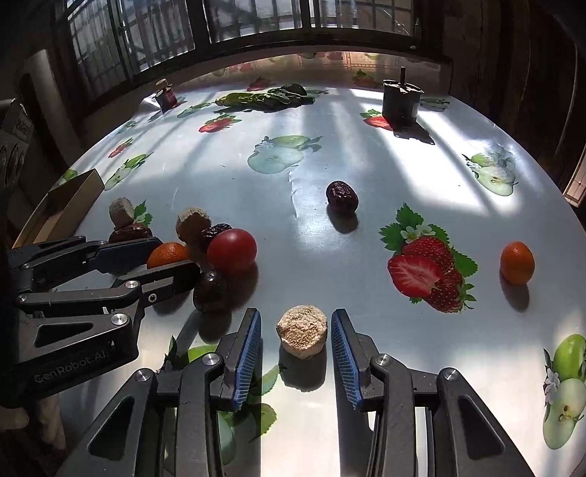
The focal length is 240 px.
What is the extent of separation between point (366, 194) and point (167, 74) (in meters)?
1.475

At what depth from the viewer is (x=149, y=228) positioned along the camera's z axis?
0.627 ft

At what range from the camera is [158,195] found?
0.224 metres

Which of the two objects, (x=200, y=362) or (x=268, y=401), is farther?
(x=268, y=401)

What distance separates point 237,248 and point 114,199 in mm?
238

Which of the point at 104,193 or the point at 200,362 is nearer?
the point at 200,362

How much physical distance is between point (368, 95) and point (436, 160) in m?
0.265

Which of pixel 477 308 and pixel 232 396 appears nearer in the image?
pixel 232 396

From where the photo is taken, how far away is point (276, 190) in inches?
7.94

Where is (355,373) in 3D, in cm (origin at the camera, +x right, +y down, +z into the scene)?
(2.1, 4.5, 6.6)

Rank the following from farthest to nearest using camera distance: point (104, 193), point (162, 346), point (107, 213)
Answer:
point (104, 193) > point (107, 213) > point (162, 346)

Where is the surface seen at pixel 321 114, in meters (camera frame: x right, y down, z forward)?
(0.043, -0.189, 0.320)

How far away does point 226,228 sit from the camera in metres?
0.161

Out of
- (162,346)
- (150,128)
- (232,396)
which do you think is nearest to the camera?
(232,396)

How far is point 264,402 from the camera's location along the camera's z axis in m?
0.097

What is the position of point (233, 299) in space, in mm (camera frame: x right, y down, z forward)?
(-37, 37, 138)

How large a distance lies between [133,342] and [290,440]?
8.5 cm

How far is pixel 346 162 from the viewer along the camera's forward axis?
0.223 m

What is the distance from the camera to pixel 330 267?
0.480ft

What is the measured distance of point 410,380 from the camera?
0.058 m

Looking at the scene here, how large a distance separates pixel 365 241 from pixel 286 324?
85mm

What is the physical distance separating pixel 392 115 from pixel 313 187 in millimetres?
212

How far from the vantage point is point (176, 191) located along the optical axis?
0.732 ft
